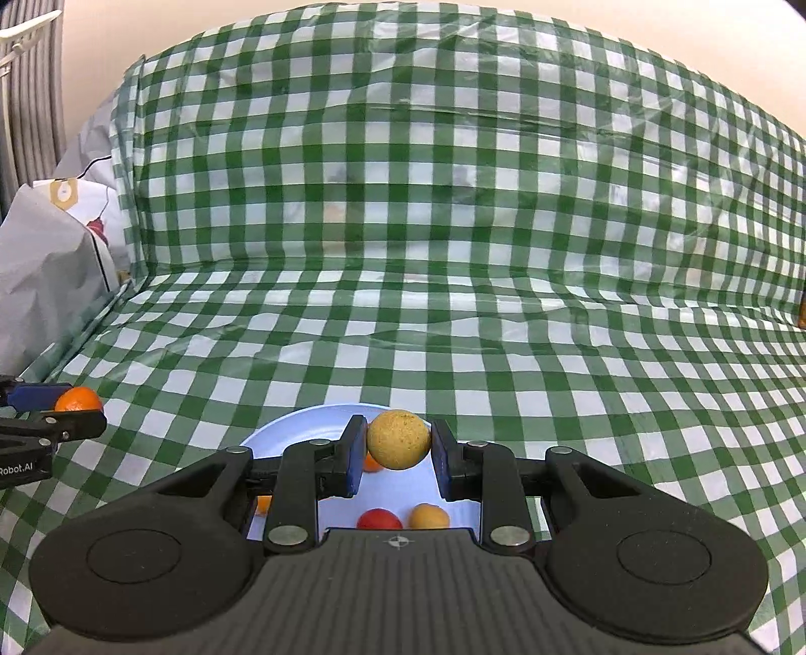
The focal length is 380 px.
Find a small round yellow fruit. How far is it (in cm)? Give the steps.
Location: (398, 439)
Edge pixels: (399, 409), (399, 470)
Span in pixels = 470 - 409 = 61 px
Physical span ≈ 2.3 cm
Distance from the camera = focal length * physical span / span in pixels = 380 * 2.3 / 61 = 14.3 cm
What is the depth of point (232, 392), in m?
0.354
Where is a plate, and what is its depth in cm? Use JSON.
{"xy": [303, 429], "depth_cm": 30.4}
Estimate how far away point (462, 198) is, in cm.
50.2
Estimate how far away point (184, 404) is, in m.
0.334
